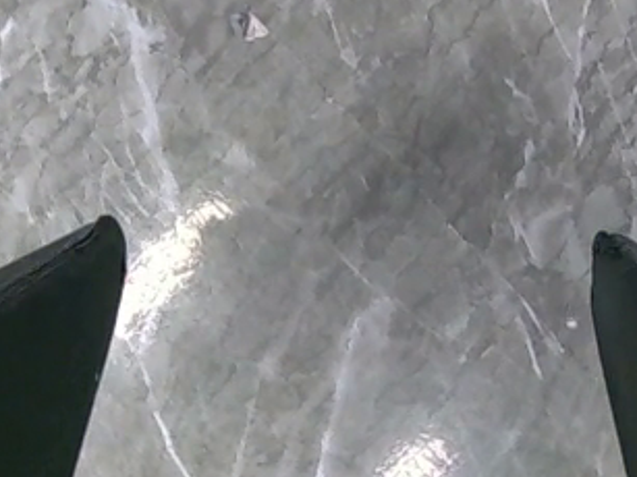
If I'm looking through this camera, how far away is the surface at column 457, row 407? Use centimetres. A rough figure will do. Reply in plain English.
Seen from the camera, the surface at column 457, row 407 lies at a depth of 30 cm.

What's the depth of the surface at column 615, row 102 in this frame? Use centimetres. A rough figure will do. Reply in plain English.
The z-distance from the camera to the surface at column 615, row 102 is 30 cm.

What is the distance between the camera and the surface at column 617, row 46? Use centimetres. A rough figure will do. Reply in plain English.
The depth of the surface at column 617, row 46 is 29 cm.

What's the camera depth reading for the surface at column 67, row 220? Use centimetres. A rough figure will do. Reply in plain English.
The surface at column 67, row 220 has a depth from the camera of 29 cm.

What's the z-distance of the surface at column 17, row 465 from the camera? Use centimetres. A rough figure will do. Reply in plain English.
The surface at column 17, row 465 appears at a camera distance of 12 cm.

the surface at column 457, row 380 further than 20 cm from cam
yep

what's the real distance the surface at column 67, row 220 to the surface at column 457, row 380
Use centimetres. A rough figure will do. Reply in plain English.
From the surface at column 67, row 220 to the surface at column 457, row 380 it is 15 cm.

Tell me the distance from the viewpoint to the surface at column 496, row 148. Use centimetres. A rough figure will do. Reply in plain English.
The distance between the lens and the surface at column 496, row 148 is 30 cm.

